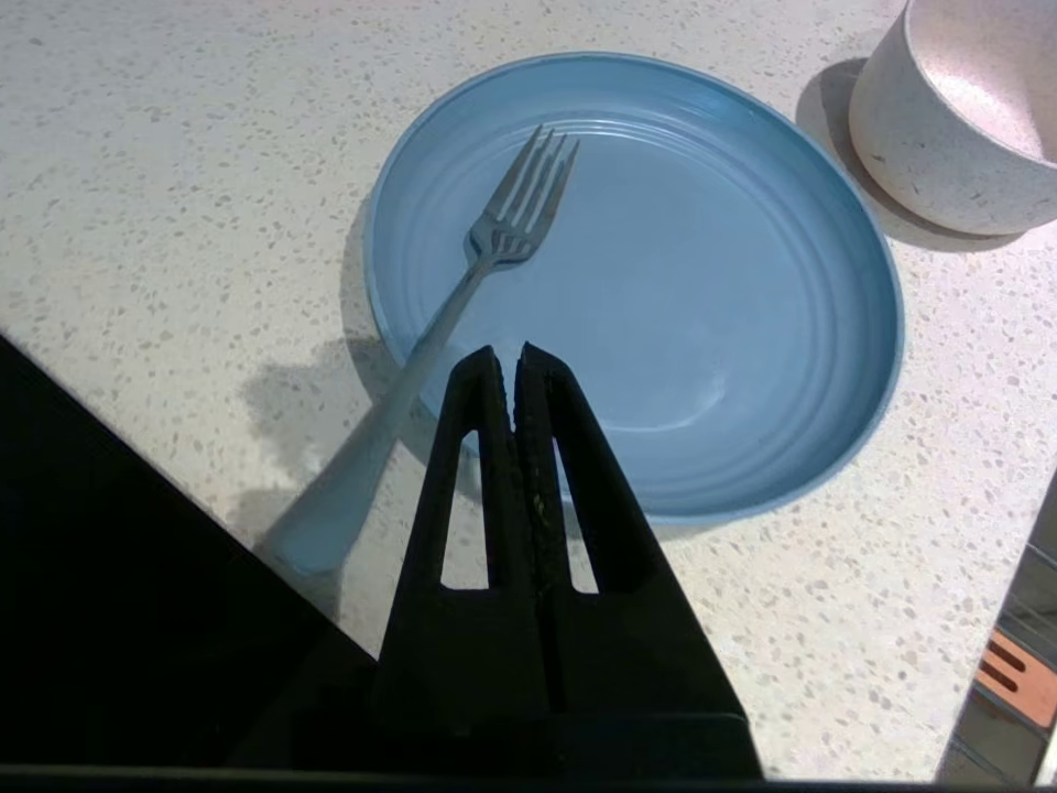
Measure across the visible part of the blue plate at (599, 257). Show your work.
Physical size ≈ 19.5 cm
Opposite edges: (391, 154), (887, 400)
Size in pixels = √((887 − 391)² + (400 − 154)²) = 554 px
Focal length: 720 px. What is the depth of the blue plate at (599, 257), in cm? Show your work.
Depth = focal length × physical size ÷ size in pixels = 720 × 19.5 ÷ 554 = 25.3 cm
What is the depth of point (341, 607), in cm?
22.1
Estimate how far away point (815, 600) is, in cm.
24.4
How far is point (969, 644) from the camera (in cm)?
24.4
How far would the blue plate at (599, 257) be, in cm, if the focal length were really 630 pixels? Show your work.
Depth = focal length × physical size ÷ size in pixels = 630 × 19.5 ÷ 554 = 22.2 cm
